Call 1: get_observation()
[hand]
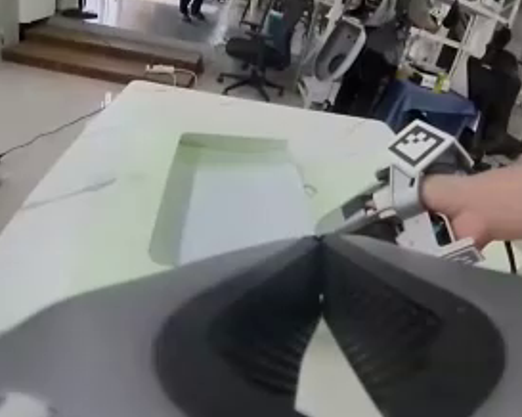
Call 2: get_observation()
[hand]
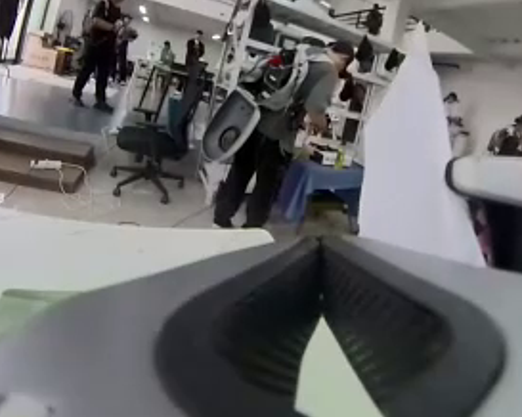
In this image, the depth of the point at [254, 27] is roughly 2.006 m.
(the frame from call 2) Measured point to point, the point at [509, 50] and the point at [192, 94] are 5.084 m apart.
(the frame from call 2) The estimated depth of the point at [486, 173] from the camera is 0.149 m.
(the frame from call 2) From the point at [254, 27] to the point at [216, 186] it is 1.378 m.
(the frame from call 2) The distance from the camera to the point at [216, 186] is 2.514 m.
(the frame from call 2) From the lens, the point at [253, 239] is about 0.782 m away.
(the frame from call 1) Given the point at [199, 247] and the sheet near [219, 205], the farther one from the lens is the sheet near [219, 205].
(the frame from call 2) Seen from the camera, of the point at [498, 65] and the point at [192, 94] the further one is the point at [498, 65].
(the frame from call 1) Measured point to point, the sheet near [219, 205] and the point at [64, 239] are 0.193 m apart.
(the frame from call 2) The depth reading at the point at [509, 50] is 3.218 m.
